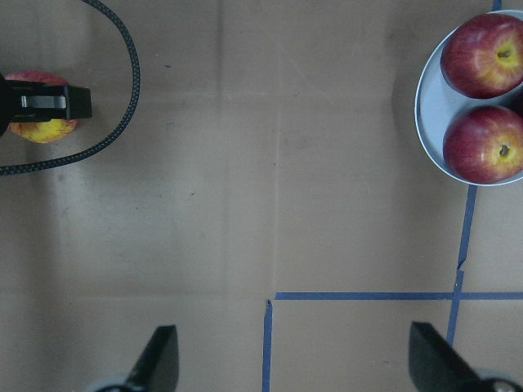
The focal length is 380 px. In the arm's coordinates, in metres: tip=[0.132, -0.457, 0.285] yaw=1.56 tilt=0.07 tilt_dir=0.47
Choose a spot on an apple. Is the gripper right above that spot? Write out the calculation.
Apple: pixel (484, 138)
Where the gripper would land: (267, 206)
Error right in the image ≈ 0.209 m
Error up in the image ≈ 0.075 m
Image right, in the arm's axes = (cos(yaw), sin(yaw)) = (cos(1.56), sin(1.56)) = (0.011, 1.000)
Image up, in the arm's axes = (-sin(yaw), cos(yaw)) = (-1.000, 0.011)
Move = error right × image right + error up × image up = 0.209 × (0.011, 1.000) + 0.075 × (-1.000, 0.011) = (-0.073, 0.210) m
Goal = tip + move = (0.132, -0.457) + (-0.073, 0.210) = (0.059, -0.247) m
Distance to move = √((-0.073)² + 0.210²) = 0.222 m
Lined up (within 0.02 m)? 0.222 ≥ 0.02, so no
